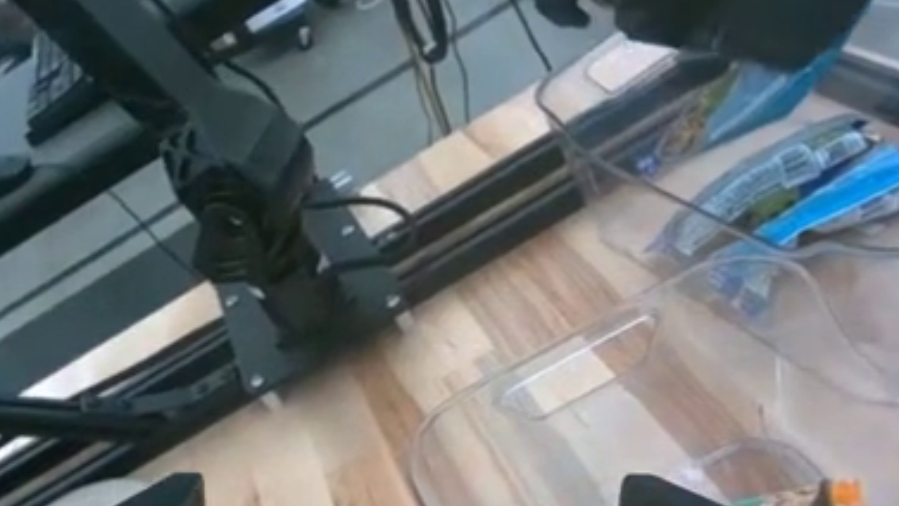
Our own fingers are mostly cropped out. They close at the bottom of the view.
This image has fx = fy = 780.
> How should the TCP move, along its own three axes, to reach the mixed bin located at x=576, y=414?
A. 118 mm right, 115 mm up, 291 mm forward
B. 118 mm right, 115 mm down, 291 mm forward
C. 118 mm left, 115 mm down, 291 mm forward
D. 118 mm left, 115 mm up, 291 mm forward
B.
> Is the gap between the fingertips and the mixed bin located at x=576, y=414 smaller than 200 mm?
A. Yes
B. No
B.
